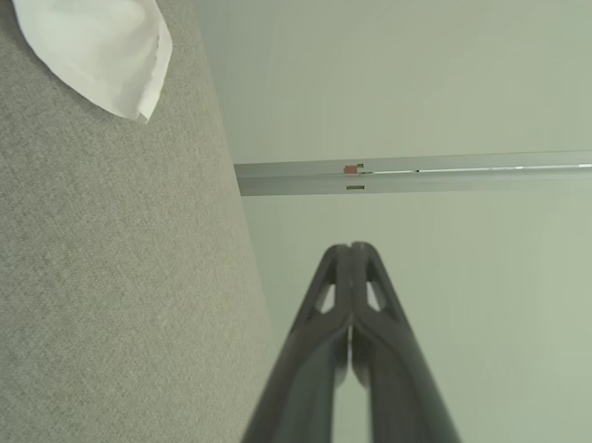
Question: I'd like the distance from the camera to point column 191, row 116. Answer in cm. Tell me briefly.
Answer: I'd say 35.5 centimetres.

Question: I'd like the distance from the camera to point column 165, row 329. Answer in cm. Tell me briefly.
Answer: I'd say 30.4 centimetres.

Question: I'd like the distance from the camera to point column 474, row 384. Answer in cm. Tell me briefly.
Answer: I'd say 110.5 centimetres.

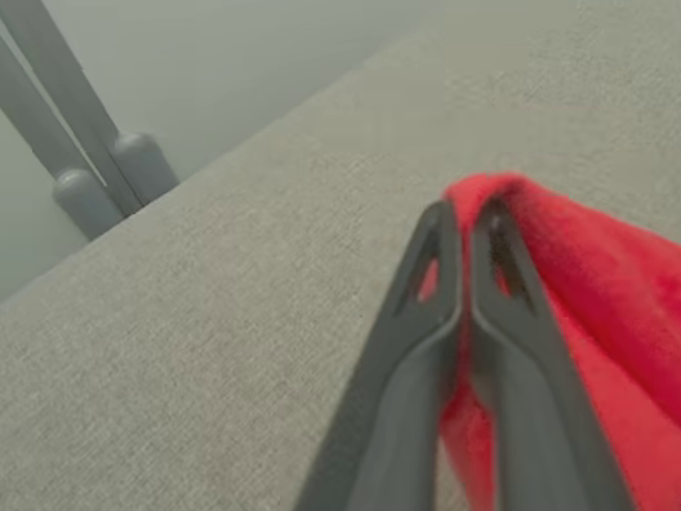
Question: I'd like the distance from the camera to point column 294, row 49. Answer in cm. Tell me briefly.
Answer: I'd say 75.4 centimetres.

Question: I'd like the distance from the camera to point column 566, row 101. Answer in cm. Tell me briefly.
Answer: I'd say 37.7 centimetres.

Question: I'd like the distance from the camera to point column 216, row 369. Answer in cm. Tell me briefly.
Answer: I'd say 30.6 centimetres.

